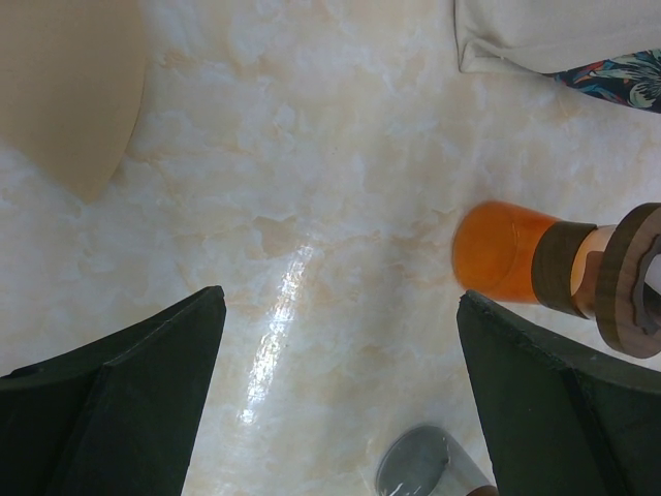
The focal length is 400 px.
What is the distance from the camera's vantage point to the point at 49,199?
0.217m

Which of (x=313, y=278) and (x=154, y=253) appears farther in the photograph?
(x=313, y=278)

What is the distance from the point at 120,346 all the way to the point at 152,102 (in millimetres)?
188

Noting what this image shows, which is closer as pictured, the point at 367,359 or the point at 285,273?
the point at 285,273

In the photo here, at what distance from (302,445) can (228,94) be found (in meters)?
0.262

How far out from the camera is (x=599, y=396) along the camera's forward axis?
67 mm

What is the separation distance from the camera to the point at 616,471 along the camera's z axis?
6.5 cm

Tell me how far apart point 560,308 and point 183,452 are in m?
0.266

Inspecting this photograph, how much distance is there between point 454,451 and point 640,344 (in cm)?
19.2

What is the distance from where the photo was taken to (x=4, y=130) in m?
0.204

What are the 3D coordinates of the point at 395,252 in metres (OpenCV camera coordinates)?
(0.048, 0.003, 0.328)

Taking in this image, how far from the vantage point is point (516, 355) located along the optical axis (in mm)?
98

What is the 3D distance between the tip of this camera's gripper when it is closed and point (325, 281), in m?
0.154

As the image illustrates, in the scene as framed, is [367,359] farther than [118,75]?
Yes

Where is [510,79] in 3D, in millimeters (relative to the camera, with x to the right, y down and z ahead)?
(157, -152, 359)

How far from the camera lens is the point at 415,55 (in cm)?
31.0

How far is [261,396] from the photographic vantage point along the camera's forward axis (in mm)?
293

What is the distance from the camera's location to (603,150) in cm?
43.7

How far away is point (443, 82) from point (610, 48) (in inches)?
4.45

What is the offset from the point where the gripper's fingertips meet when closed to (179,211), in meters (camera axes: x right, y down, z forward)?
(-0.098, -0.042, 0.099)

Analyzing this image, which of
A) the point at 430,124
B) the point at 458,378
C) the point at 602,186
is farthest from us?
the point at 602,186

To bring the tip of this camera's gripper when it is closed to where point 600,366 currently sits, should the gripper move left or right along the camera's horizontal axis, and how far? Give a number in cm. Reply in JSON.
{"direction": "right", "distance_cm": 5.1}

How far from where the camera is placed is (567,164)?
41.2 centimetres

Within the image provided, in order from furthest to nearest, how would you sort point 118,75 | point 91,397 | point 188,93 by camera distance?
point 188,93 → point 118,75 → point 91,397

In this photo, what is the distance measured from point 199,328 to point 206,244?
14.3cm

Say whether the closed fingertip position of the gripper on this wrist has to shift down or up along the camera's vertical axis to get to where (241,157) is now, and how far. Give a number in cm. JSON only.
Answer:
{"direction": "up", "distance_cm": 7.8}

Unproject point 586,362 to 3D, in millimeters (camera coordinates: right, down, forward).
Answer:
(51, 23, 81)
